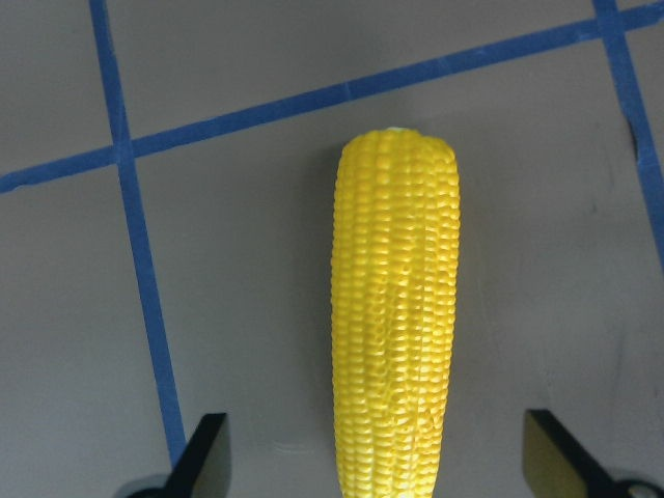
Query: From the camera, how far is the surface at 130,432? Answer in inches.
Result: Approx. 9.3 inches
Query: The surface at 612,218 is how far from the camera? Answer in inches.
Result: Approx. 8.3 inches
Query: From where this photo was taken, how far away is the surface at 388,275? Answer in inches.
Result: Approx. 7.1 inches
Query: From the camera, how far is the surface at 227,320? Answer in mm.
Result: Approx. 233 millimetres
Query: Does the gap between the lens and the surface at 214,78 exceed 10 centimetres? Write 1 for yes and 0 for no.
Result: 1
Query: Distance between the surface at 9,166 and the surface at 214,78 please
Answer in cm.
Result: Approx. 12.0 centimetres
